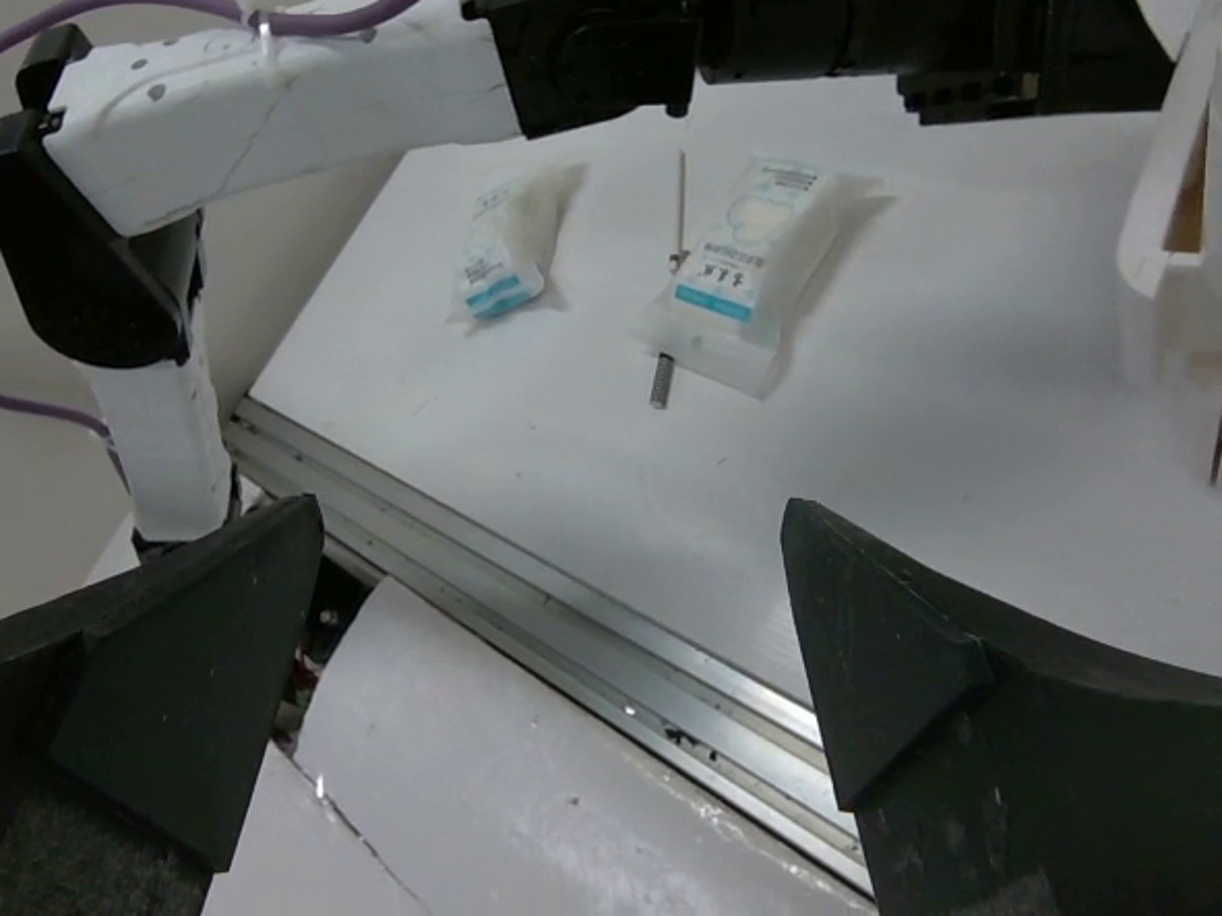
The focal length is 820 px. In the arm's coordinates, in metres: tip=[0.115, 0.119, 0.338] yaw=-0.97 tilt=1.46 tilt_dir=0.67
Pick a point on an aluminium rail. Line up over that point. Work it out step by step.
Aluminium rail: pixel (582, 629)
Going straight down, the gripper lands at: (931, 768)
Error right in the image ≈ -0.196 m
Error up in the image ≈ 0.100 m
Image right, in the arm's axes = (cos(yaw), sin(yaw)) = (cos(-0.97), sin(-0.97)) = (0.565, -0.825)
Image up, in the arm's axes = (-sin(yaw), cos(yaw)) = (0.825, 0.565)
Move = error right * image right + error up * image up = -0.196 * (0.565, -0.825) + 0.100 * (0.825, 0.565) = (-0.028, 0.218) m
New position = tip + move = (0.115, 0.119) + (-0.028, 0.218) = (0.087, 0.337) m
Length of the move = sqrt((-0.028)^2 + 0.218^2) = 0.220 m
Lined up before moving (within 0.02 m)? 0.220 >= 0.02, so no
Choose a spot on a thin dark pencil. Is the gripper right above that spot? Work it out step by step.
Thin dark pencil: pixel (662, 383)
Going straight down, the gripper lands at: (931, 768)
Error right in the image ≈ -0.123 m
Error up in the image ≈ 0.260 m
Image right, in the arm's axes = (cos(yaw), sin(yaw)) = (cos(-0.97), sin(-0.97)) = (0.565, -0.825)
Image up, in the arm's axes = (-sin(yaw), cos(yaw)) = (0.825, 0.565)
Move = error right * image right + error up * image up = -0.123 * (0.565, -0.825) + 0.260 * (0.825, 0.565) = (0.145, 0.248) m
New position = tip + move = (0.115, 0.119) + (0.145, 0.248) = (0.260, 0.367) m
Length of the move = sqrt(0.145^2 + 0.248^2) = 0.287 m
Lined up (within 0.02 m)? 0.287 >= 0.02, so no
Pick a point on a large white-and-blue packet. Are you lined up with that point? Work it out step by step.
Large white-and-blue packet: pixel (743, 265)
Going straight down, the gripper lands at: (931, 768)
Error right in the image ≈ -0.043 m
Error up in the image ≈ 0.303 m
Image right, in the arm's axes = (cos(yaw), sin(yaw)) = (cos(-0.97), sin(-0.97)) = (0.565, -0.825)
Image up, in the arm's axes = (-sin(yaw), cos(yaw)) = (0.825, 0.565)
Move = error right * image right + error up * image up = -0.043 * (0.565, -0.825) + 0.303 * (0.825, 0.565) = (0.226, 0.207) m
New position = tip + move = (0.115, 0.119) + (0.226, 0.207) = (0.341, 0.326) m
Length of the move = sqrt(0.226^2 + 0.207^2) = 0.306 m
Lined up (within 0.02 m)? 0.306 >= 0.02, so no
